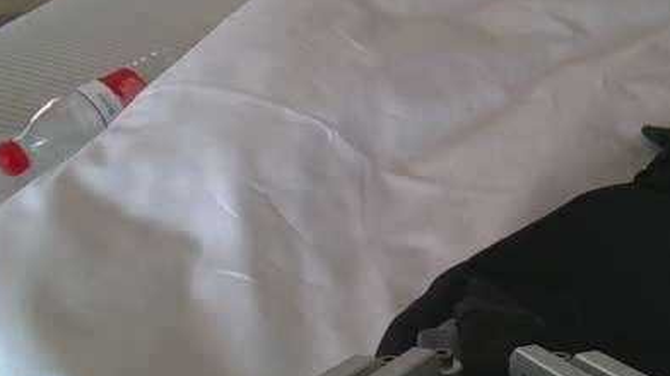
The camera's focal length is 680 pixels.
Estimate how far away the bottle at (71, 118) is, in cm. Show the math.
Physical size ≈ 18.9 cm
Opposite edges: (4, 174), (150, 53)
Apparent size = √((150 - 4)² + (174 - 53)²) = 190 px
Distance from the camera = focal length · physical size / apparent size = 680 · 18.9 / 190 = 67.6 cm
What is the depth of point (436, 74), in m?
0.498
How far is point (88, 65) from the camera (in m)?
0.818
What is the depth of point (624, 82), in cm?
52.7
